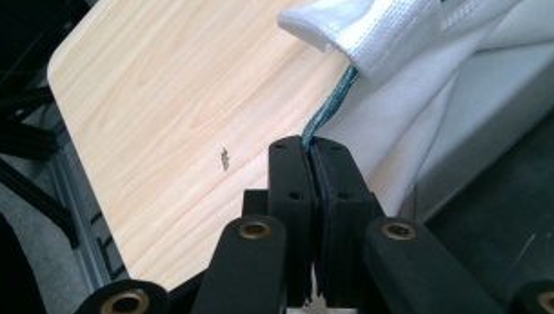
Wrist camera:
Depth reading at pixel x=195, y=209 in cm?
Roughly 27.1 cm from the viewpoint.
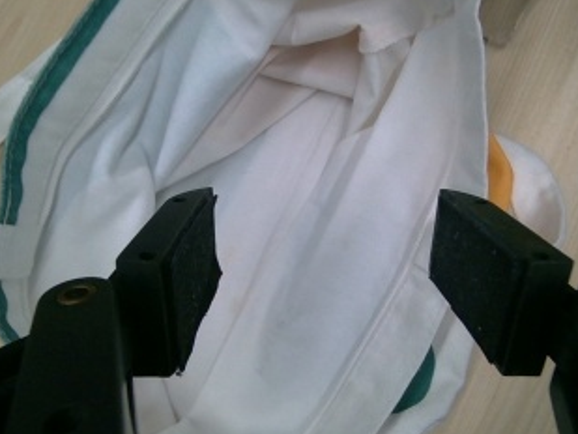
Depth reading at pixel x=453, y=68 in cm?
Roughly 19.5 cm from the viewpoint.
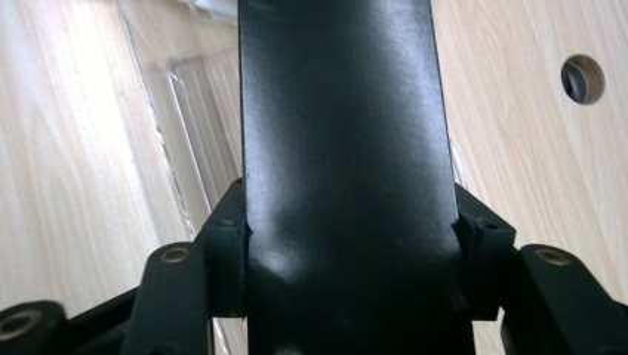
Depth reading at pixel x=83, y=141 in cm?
Roughly 22.5 cm from the viewpoint.
